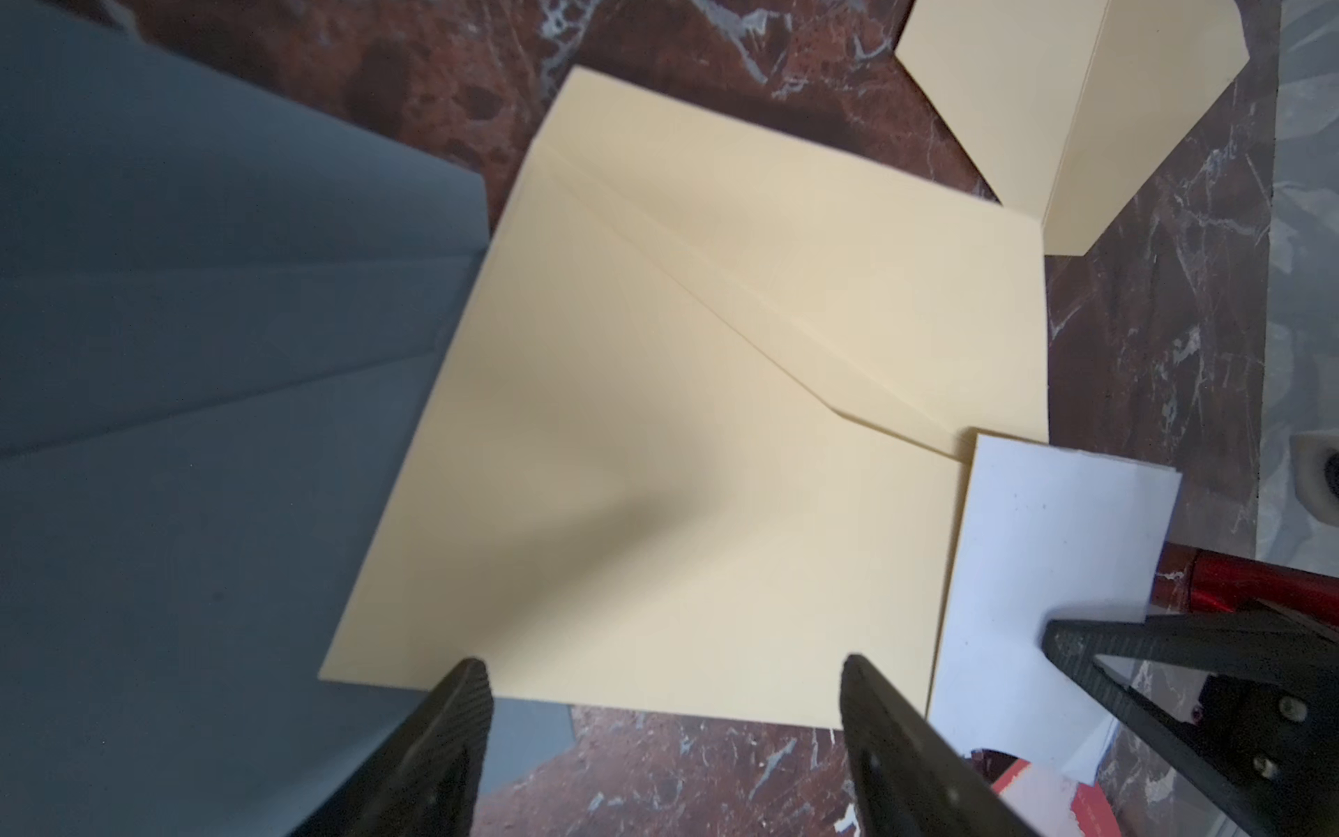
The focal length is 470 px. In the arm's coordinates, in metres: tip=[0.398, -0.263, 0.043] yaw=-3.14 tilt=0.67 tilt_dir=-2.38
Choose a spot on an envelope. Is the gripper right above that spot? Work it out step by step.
Envelope: pixel (671, 515)
Going straight down, the gripper lands at: (615, 628)
Error right in the image ≈ 0.014 m
Error up in the image ≈ 0.026 m
Image right, in the arm's axes = (cos(yaw), sin(yaw)) = (cos(-3.14), sin(-3.14)) = (-1.000, -0.002)
Image up, in the arm's axes = (-sin(yaw), cos(yaw)) = (0.002, -1.000)
Move = error right * image right + error up * image up = 0.014 * (-1.000, -0.002) + 0.026 * (0.002, -1.000) = (-0.014, -0.026) m
Goal = tip + move = (0.398, -0.263) + (-0.014, -0.026) = (0.384, -0.289) m
Length of the move = sqrt((-0.014)^2 + (-0.026)^2) = 0.030 m
Lined up (within 0.02 m)? 0.030 >= 0.02, so no
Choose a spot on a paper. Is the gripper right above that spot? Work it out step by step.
Paper: pixel (1067, 515)
Going straight down, the gripper lands at: (615, 628)
Error right in the image ≈ 0.182 m
Error up in the image ≈ 0.011 m
Image right, in the arm's axes = (cos(yaw), sin(yaw)) = (cos(-3.14), sin(-3.14)) = (-1.000, -0.002)
Image up, in the arm's axes = (-sin(yaw), cos(yaw)) = (0.002, -1.000)
Move = error right * image right + error up * image up = 0.182 * (-1.000, -0.002) + 0.011 * (0.002, -1.000) = (-0.182, -0.011) m
Goal = tip + move = (0.398, -0.263) + (-0.182, -0.011) = (0.216, -0.274) m
Length of the move = sqrt((-0.182)^2 + (-0.011)^2) = 0.182 m
Lined up (within 0.02 m)? 0.182 >= 0.02, so no
